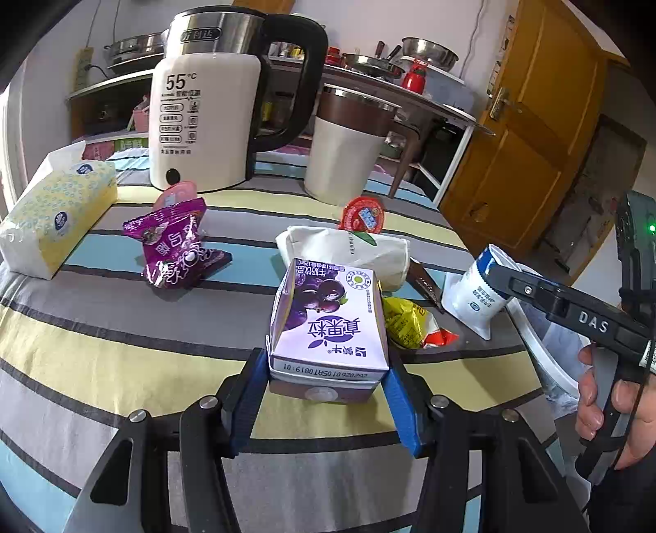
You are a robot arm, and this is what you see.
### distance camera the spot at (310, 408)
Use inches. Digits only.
4.6

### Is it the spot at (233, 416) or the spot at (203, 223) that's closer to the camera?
spot at (233, 416)

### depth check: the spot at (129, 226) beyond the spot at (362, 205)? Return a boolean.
false

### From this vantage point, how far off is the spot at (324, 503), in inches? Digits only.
3.1

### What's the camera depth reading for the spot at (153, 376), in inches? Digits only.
4.1

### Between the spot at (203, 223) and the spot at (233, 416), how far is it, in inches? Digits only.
7.5

